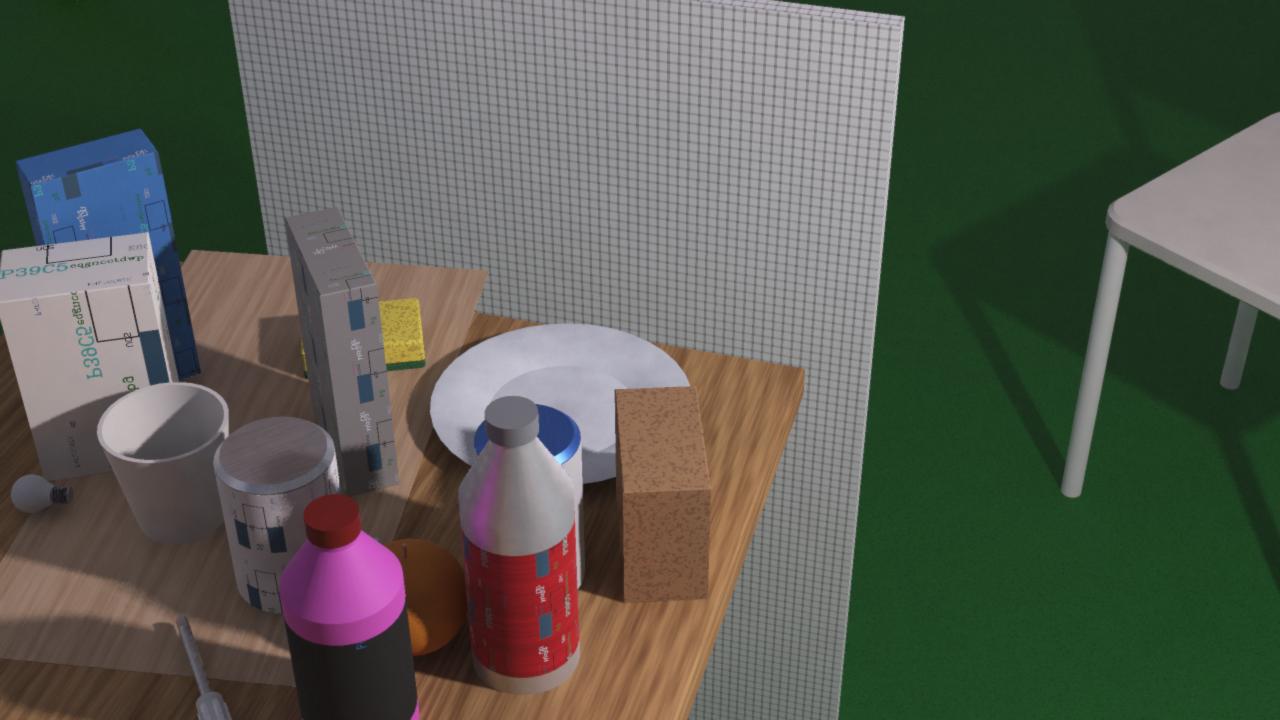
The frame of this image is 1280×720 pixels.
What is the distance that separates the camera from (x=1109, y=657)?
7.195 ft

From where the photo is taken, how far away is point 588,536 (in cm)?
117.4

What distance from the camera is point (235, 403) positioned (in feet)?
4.237

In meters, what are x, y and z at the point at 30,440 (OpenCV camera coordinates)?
(-0.441, 0.058, 1.259)

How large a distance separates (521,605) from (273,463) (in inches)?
7.15

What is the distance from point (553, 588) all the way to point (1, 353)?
567 mm

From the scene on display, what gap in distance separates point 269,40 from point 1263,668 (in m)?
1.424

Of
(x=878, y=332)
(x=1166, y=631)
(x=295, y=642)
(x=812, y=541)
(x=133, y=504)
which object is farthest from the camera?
(x=878, y=332)

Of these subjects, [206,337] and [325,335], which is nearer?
[325,335]

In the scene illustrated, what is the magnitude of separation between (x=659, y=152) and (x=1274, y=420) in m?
1.363

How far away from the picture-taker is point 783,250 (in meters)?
1.631

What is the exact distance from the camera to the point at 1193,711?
2.121m

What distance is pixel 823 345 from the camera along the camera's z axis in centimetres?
168.1

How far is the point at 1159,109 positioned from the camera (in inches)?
131.31

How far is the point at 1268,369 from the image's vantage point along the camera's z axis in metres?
2.673

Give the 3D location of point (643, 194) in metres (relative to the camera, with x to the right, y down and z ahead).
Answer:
(0.003, -0.156, 1.639)

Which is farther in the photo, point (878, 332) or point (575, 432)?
point (878, 332)
